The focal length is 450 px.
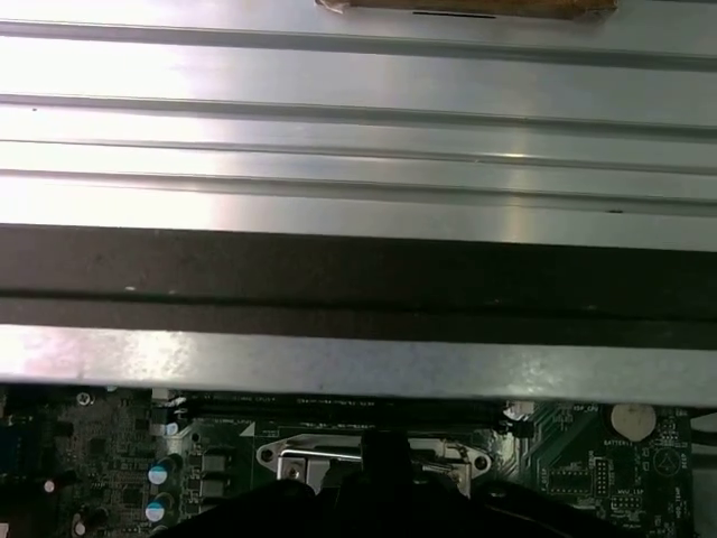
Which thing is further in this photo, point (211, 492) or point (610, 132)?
point (610, 132)

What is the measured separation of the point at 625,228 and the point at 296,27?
0.664 ft

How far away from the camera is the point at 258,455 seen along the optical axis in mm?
194

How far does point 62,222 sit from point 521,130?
9.51 inches

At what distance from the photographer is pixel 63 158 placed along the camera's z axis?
0.743 feet

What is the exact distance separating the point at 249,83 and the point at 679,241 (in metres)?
0.239

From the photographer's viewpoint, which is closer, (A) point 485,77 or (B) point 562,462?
(B) point 562,462

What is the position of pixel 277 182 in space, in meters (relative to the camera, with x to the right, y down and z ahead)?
(-0.041, -0.047, 0.230)

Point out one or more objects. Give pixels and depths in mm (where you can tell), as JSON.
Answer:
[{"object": "case wall", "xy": [359, 270]}, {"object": "socket", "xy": [317, 454], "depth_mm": 191}]

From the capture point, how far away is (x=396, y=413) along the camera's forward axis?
194 millimetres

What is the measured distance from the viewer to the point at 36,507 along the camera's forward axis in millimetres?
179

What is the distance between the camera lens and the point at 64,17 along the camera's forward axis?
231 millimetres

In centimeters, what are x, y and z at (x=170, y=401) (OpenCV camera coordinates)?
(-7.6, 5.3, 18.2)

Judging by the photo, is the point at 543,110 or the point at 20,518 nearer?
the point at 20,518

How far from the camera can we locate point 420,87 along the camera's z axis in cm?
23.2

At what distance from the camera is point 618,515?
0.640ft

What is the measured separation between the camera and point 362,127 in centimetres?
23.1

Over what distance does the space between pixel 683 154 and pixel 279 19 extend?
0.738ft
